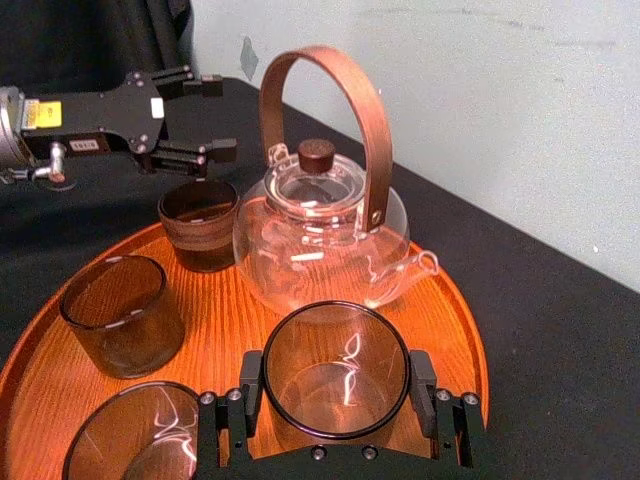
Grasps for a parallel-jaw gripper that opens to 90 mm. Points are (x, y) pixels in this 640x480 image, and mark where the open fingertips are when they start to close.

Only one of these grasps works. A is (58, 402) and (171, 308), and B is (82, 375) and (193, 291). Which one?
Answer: B

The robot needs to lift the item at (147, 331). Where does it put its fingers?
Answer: [[60, 349], [187, 289]]

